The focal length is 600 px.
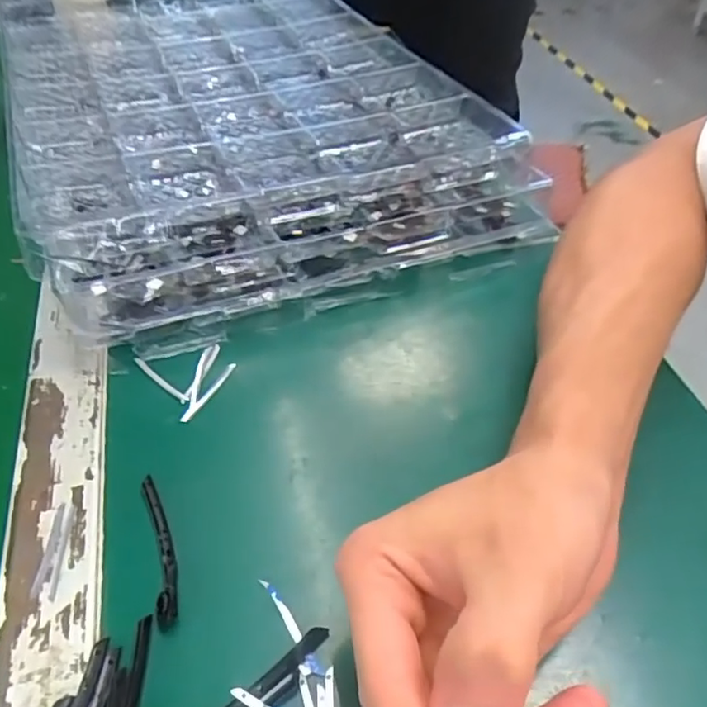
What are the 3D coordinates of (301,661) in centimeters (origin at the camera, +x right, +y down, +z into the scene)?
(-1.9, 11.6, 20.7)

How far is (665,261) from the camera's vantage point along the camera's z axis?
305mm

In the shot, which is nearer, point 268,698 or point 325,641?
point 268,698

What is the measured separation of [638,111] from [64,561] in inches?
106.85

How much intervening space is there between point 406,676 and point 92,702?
0.400ft

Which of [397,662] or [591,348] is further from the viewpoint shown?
[591,348]

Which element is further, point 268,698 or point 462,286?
point 462,286

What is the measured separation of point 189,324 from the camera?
34.2cm

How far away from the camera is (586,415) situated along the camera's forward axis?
0.722 feet

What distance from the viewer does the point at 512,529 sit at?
0.17 meters

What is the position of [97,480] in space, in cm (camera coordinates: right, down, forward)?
(-12.0, 6.1, 26.8)

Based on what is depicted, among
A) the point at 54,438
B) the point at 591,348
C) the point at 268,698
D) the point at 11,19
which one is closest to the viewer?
the point at 268,698

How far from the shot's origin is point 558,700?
0.481ft

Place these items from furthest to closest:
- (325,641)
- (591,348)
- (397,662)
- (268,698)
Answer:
1. (591,348)
2. (325,641)
3. (268,698)
4. (397,662)

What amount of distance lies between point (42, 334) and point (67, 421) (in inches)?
2.89

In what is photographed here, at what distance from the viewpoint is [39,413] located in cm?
29.8

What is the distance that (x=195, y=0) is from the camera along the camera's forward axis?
25.73 inches

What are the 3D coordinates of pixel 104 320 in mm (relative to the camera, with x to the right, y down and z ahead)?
(-139, -15, 332)

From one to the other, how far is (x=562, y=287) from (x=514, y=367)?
3.50 inches

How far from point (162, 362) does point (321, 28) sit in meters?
0.39

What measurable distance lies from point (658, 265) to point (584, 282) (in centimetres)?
4.0

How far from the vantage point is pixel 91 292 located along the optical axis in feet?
1.08

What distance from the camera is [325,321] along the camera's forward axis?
0.36 metres
